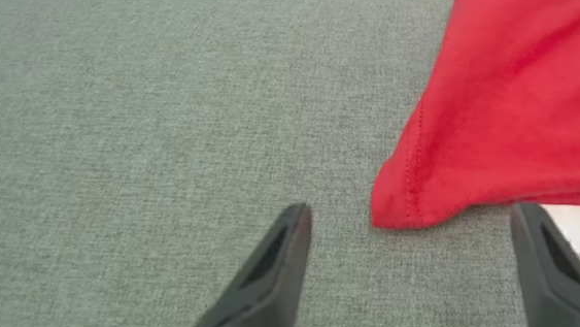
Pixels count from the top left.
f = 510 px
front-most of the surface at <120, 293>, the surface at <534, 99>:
the surface at <120, 293>
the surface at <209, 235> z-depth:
178 millimeters
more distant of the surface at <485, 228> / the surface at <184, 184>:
the surface at <184, 184>
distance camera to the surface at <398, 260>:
160 millimeters
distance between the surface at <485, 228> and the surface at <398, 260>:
34 millimeters
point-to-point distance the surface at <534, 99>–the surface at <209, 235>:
142 millimeters
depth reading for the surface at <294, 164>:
195 millimeters
